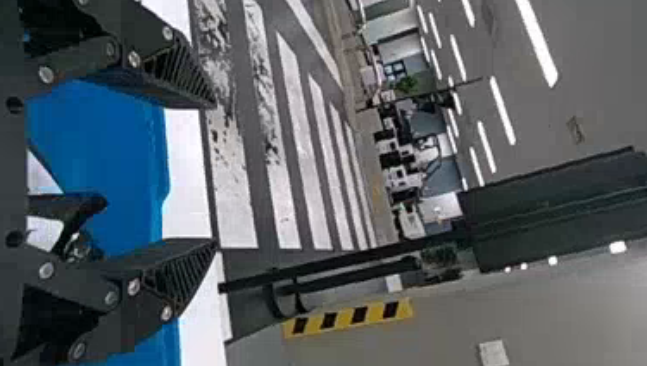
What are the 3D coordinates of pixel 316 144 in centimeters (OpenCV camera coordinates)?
(-7.4, -44.5, 426.4)

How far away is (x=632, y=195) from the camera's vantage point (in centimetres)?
125.9

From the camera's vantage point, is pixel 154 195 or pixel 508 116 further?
pixel 508 116

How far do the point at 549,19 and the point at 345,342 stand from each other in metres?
3.700

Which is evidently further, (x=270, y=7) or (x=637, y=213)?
(x=270, y=7)

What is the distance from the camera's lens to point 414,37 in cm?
828.7

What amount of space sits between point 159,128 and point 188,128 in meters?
0.180

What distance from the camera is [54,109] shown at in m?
0.331

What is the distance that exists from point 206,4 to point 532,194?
222.7 centimetres

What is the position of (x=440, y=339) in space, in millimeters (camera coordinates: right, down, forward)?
(646, 859, 2051)

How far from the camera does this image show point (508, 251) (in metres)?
1.450

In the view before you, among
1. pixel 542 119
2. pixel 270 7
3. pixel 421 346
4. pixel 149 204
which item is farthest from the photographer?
pixel 542 119

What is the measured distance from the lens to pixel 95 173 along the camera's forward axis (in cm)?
33.8

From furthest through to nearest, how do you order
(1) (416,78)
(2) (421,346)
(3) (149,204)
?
(1) (416,78) → (2) (421,346) → (3) (149,204)

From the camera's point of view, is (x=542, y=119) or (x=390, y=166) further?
(x=390, y=166)

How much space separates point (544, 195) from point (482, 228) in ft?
0.916

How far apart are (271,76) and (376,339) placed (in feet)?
7.580

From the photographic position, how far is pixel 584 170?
141.1cm

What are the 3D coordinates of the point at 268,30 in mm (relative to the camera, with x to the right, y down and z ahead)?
(-525, -1465, 3559)

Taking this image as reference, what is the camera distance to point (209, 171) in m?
1.999

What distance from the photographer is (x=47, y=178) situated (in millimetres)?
250

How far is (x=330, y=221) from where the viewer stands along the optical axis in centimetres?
401.0

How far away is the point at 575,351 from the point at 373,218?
16.663ft
